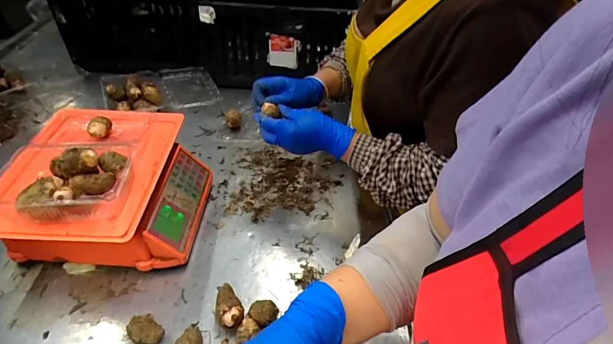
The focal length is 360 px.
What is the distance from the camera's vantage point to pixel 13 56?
1096 millimetres

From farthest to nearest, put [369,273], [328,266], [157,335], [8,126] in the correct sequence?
[8,126] > [328,266] > [157,335] > [369,273]

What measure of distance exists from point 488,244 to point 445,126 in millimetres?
269

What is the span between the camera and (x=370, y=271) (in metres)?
0.35

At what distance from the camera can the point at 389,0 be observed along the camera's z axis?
57.1cm

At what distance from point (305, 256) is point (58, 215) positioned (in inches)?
14.84

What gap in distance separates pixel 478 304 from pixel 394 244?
0.15 metres

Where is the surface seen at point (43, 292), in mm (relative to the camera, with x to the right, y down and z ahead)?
(-411, 188, 550)

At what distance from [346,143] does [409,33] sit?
18.1 centimetres

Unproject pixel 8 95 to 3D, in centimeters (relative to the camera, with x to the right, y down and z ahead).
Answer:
(-76.1, -19.5, 90.4)

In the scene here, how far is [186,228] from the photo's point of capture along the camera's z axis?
60.2cm

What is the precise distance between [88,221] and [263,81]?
0.36 meters

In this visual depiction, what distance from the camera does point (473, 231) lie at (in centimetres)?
26.7

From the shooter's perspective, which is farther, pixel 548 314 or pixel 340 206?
pixel 340 206

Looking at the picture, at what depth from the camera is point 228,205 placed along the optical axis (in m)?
0.69

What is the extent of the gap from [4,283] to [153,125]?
34.3cm

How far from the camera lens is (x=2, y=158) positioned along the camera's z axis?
772 mm

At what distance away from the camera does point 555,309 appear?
0.19 meters

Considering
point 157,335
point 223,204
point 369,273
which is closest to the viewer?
point 369,273

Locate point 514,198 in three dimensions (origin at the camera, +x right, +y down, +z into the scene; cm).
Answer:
(13.2, 1.7, 23.0)

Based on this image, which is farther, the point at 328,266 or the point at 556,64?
the point at 328,266

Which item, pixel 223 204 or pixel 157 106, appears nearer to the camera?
pixel 223 204

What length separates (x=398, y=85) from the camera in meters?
0.52
